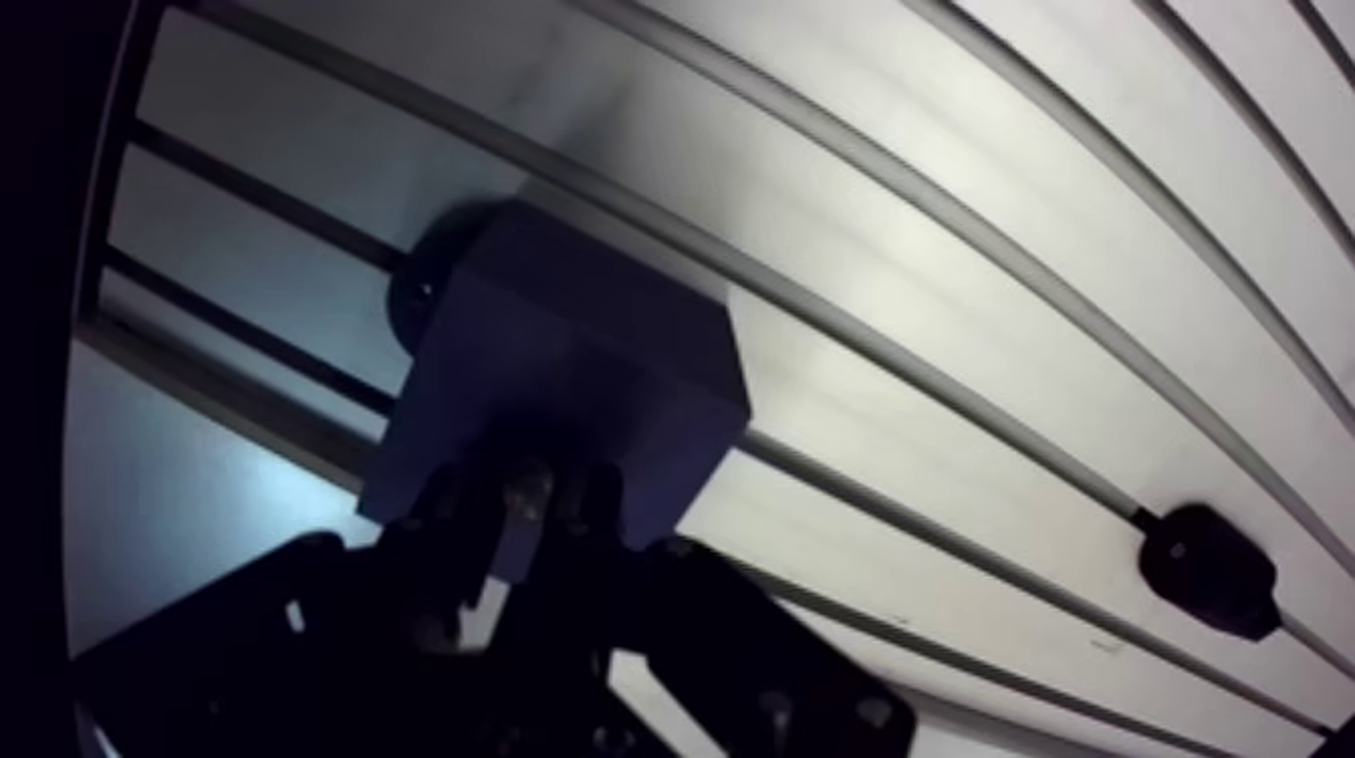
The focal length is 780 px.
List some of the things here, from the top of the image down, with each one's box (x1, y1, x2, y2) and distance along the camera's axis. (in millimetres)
1. black round object: [385, 202, 502, 355]; 221 mm
2. black plastic part: [1139, 504, 1282, 641]; 270 mm

